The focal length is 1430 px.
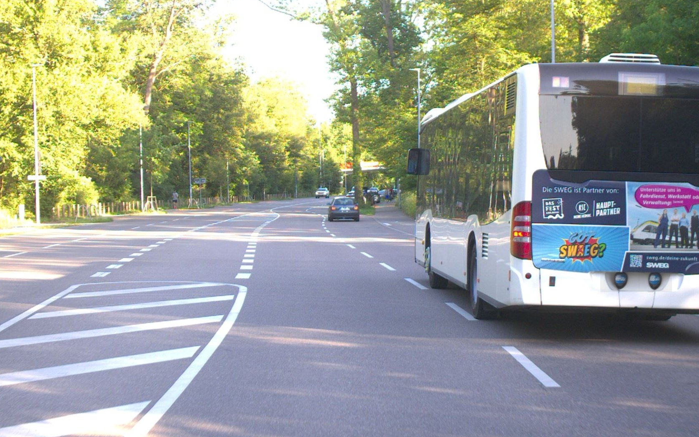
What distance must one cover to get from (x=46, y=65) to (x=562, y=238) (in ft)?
221

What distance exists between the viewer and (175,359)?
13.0 meters

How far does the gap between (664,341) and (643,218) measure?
1.91 m

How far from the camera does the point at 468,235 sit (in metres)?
19.3

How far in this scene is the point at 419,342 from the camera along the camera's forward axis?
1472 cm

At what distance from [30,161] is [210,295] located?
61205 millimetres

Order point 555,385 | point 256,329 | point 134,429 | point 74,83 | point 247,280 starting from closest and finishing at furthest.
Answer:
point 134,429
point 555,385
point 256,329
point 247,280
point 74,83

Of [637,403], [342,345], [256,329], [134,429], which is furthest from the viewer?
[256,329]

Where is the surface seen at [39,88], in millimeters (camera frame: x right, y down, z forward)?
(-17089, -7136, 78504)

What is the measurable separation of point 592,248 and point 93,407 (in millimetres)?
5563

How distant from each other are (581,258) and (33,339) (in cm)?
559

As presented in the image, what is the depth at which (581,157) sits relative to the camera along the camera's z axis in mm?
13597

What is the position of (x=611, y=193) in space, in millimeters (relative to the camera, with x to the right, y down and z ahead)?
(2514, -240, 13729)

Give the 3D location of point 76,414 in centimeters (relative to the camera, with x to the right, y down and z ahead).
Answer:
(-186, 133, 973)

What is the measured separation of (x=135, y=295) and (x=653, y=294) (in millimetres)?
9155

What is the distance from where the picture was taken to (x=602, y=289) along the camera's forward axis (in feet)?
45.0

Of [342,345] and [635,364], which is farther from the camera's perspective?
[342,345]

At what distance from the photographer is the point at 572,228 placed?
539 inches

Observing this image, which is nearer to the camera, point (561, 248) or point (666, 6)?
point (561, 248)

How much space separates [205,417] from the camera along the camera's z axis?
31.8 ft

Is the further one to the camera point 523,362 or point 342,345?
point 342,345

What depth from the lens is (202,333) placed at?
15277 millimetres

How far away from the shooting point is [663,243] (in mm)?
13730
